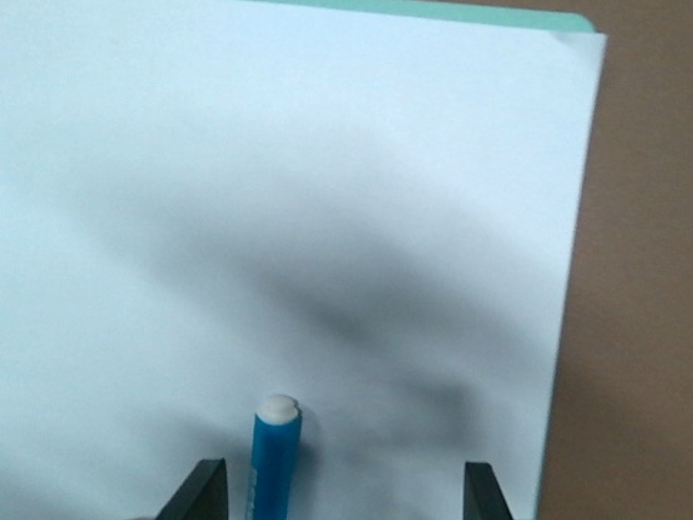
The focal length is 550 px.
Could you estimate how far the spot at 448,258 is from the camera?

199 mm

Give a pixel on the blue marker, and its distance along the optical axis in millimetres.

265,512, 203 mm

